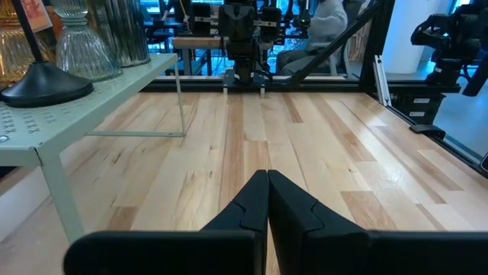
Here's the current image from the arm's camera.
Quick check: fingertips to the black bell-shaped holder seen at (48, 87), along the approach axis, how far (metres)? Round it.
Approximately 0.11 m.

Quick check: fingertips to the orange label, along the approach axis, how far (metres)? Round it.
Approximately 0.22 m.

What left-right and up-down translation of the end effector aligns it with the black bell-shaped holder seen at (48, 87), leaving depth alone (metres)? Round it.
Left by 0.17 m, up by 0.03 m.

